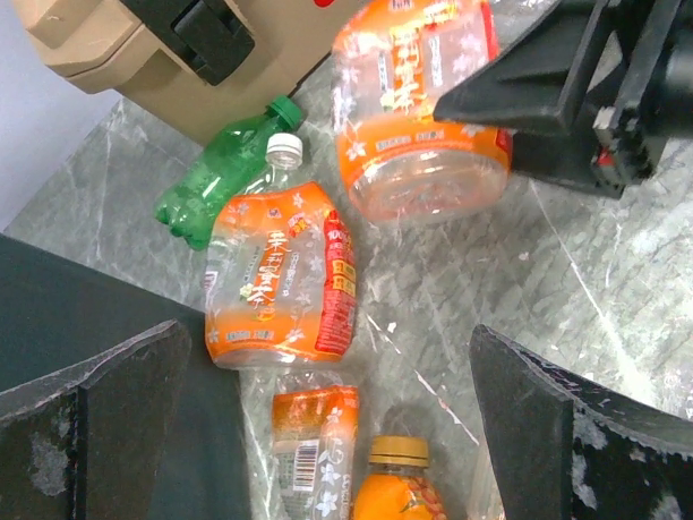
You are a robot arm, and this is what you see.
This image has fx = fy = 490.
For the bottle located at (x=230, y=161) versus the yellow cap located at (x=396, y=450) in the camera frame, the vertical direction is up.
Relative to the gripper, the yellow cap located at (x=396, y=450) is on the right.
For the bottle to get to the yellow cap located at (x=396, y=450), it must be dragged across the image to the right.
